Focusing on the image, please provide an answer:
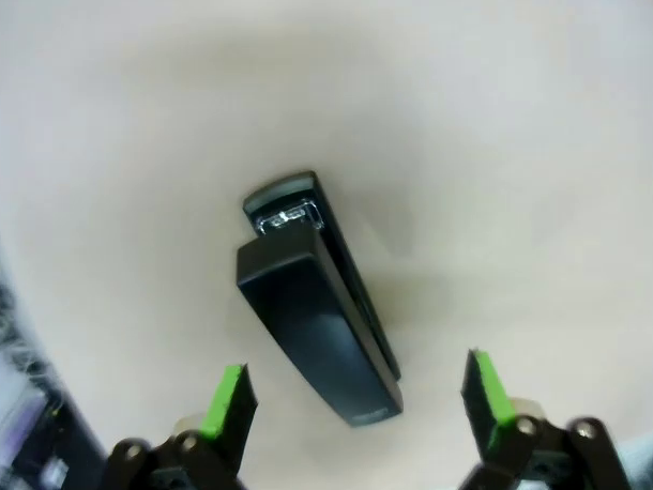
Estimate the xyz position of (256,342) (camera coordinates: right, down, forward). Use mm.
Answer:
(-37, 52, 201)

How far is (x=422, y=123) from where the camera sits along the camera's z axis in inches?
6.01

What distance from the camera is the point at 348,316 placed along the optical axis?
13.1cm

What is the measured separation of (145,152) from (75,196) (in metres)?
0.05

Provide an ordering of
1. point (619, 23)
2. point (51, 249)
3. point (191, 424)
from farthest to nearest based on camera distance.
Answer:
1. point (51, 249)
2. point (619, 23)
3. point (191, 424)

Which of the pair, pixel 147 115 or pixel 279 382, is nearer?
pixel 147 115

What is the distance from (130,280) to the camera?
0.18 meters

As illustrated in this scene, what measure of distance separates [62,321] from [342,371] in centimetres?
17.7

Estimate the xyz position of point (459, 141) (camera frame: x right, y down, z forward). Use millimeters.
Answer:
(57, -44, 156)

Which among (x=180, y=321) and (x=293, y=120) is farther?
(x=180, y=321)

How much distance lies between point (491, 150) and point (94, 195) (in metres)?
0.19

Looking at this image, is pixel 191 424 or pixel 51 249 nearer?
pixel 191 424

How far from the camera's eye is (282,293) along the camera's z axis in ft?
0.41

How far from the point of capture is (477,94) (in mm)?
147

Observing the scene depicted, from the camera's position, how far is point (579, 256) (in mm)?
180

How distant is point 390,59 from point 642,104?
13.7 cm

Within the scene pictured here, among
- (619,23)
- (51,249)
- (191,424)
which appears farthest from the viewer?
(51,249)

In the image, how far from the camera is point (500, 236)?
17.5 cm

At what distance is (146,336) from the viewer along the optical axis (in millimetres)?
200

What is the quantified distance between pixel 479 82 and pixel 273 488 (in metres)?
0.30

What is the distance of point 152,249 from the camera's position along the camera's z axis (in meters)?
0.18

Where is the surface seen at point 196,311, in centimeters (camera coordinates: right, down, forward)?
(-6.8, 3.5, 19.3)

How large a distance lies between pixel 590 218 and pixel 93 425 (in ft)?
1.19
